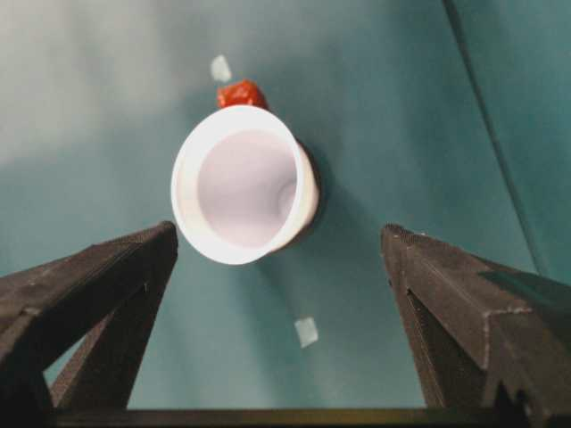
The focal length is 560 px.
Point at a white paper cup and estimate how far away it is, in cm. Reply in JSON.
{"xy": [244, 192], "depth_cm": 33.7}
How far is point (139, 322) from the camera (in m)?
0.109
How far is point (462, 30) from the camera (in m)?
0.357
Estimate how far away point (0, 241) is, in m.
0.398
